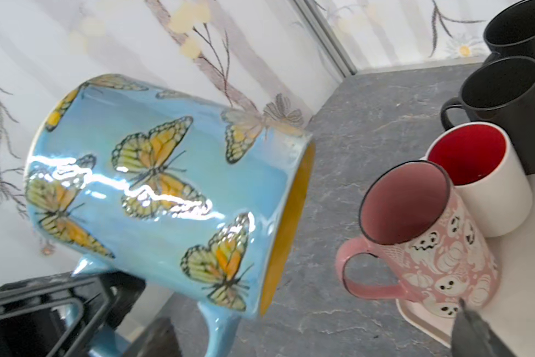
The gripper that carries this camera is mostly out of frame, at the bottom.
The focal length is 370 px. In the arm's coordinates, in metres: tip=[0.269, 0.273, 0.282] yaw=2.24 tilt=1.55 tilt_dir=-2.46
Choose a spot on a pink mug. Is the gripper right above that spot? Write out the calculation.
Pink mug: pixel (427, 247)
Spot straight below the gripper: below the picture
Error right in the picture ≈ 0.002 m
Error up in the picture ≈ 0.155 m
Picture right, in the arm's axes = (cos(yaw), sin(yaw)) = (cos(2.24), sin(2.24)) = (-0.620, 0.784)
Picture up, in the arm's axes = (-sin(yaw), cos(yaw)) = (-0.784, -0.620)
Move = error right · picture right + error up · picture up = 0.002 · (-0.620, 0.784) + 0.155 · (-0.784, -0.620) = (-0.123, -0.095) m
Target = tip + move = (0.269, 0.273) + (-0.123, -0.095) = (0.146, 0.178) m
Distance to move = √((-0.123)² + (-0.095)²) = 0.155 m
Lined up (within 0.02 m)? 0.155 ≥ 0.02, so no
